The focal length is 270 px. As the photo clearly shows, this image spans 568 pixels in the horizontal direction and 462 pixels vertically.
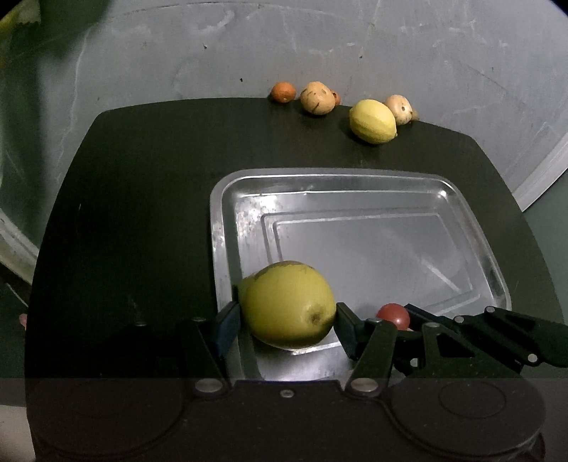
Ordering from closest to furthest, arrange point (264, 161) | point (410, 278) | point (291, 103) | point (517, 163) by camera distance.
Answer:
point (410, 278) < point (264, 161) < point (291, 103) < point (517, 163)

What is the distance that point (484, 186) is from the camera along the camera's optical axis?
0.358m

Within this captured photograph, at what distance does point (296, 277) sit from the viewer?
0.439ft

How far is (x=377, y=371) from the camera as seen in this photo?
0.212 ft

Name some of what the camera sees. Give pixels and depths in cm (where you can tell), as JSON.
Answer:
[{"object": "metal tray", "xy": [355, 231], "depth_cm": 24.1}, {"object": "tan fruit", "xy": [317, 98], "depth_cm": 29.4}, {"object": "orange fruit", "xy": [282, 92], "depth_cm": 30.5}, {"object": "large yellow-green fruit", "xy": [289, 304], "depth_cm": 12.6}, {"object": "red fruit", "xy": [394, 316]}, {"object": "yellow lemon", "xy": [372, 121], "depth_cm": 28.4}]

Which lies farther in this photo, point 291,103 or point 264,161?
point 291,103

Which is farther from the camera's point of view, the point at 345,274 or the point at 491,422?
the point at 345,274

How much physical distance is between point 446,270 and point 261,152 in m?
0.231

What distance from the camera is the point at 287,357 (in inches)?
6.91

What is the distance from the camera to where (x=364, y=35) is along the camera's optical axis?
0.265 metres

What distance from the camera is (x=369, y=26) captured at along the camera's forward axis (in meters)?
0.253

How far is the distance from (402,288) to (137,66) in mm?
396

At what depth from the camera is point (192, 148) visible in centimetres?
25.0

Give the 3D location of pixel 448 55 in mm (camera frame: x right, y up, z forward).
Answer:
(238, 298, 294)

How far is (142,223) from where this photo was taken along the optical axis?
0.647ft

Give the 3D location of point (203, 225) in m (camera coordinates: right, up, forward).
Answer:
(-0.080, 0.014, 0.210)

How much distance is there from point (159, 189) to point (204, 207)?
0.051 metres

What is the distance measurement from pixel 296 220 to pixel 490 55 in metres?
0.463
